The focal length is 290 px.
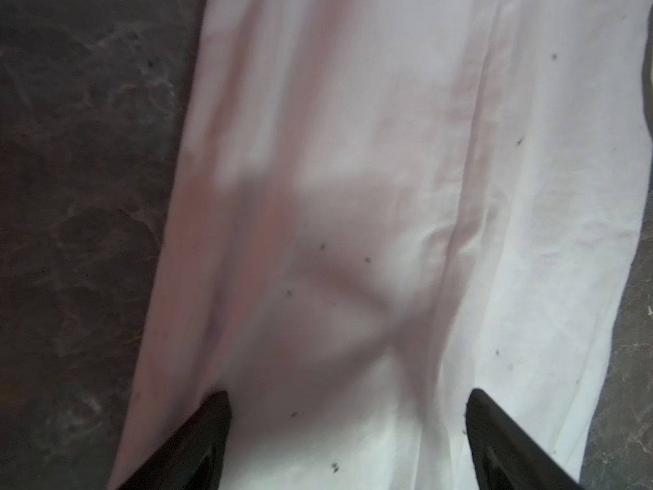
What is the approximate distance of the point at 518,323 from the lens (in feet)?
0.385

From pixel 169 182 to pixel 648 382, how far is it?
30.7cm

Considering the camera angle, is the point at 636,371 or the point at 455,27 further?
the point at 636,371

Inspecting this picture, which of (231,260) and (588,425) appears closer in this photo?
(231,260)

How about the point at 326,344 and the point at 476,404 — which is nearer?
the point at 476,404

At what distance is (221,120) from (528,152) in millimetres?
109

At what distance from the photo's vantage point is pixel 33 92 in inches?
3.21

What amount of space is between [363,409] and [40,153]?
0.124 metres

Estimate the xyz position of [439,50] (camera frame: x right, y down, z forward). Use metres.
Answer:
(0.038, -0.060, 0.094)

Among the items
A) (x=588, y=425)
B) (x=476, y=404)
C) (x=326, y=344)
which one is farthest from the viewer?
(x=588, y=425)

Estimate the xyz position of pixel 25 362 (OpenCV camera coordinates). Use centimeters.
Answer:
(-8.1, 3.0, 8.6)

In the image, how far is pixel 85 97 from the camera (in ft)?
0.278

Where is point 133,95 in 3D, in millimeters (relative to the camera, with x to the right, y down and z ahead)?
(-55, -40, 88)

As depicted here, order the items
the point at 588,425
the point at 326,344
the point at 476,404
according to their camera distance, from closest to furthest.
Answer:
the point at 476,404 → the point at 326,344 → the point at 588,425

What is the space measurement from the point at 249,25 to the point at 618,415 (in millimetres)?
287

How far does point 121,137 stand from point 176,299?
4.7cm

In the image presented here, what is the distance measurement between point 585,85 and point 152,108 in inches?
6.43

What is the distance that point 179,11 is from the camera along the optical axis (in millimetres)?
89

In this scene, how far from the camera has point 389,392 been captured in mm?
115

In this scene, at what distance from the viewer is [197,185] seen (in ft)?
0.307

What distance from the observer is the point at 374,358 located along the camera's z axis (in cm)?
11.3

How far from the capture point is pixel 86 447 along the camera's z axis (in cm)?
9.2

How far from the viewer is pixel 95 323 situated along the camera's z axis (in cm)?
9.0
